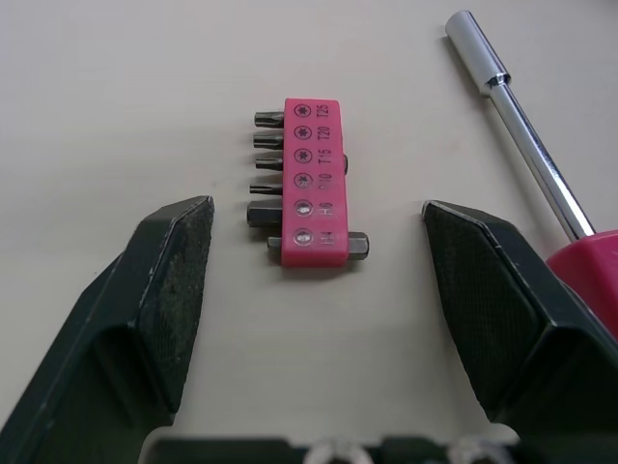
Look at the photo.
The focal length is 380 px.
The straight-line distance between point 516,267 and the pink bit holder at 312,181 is 5.1 centimetres.
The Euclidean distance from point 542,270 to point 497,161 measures 6.0 centimetres.
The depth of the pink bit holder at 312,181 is 9.6 centimetres.
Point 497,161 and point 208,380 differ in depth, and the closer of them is point 208,380.
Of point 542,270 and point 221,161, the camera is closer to point 542,270.
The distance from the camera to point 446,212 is 9.0 centimetres.
